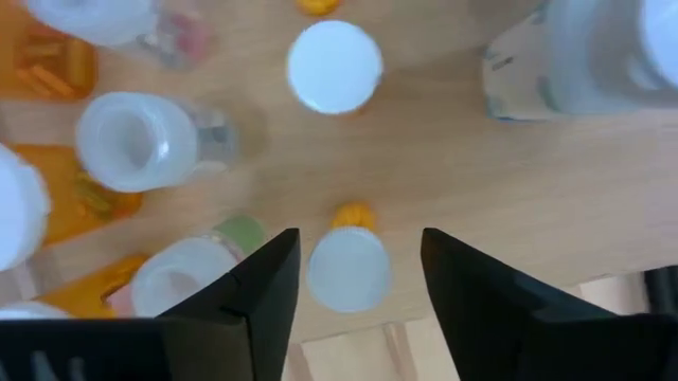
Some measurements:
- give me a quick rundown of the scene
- It's a view down onto a light wooden surface with several small containers, many with white lids and some with orange bodies. Most are grouped on the left, with a couple near the middle and a pale one at the top right. Two black gripper fingers reach in from the bottom.
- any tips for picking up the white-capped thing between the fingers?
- Center the jaws around it and close gently so it doesn't tip or get crushed.
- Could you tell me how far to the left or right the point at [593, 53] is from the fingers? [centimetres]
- Right 5.5 centimetres.
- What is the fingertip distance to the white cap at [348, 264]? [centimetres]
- 1.4 centimetres.
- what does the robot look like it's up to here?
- It looks like the gripper is lining up to grasp, or has just let go of, a small white-capped container.
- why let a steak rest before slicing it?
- Resting helps it hold on to more of its juices when you cut it.
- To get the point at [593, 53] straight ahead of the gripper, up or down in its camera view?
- Up.
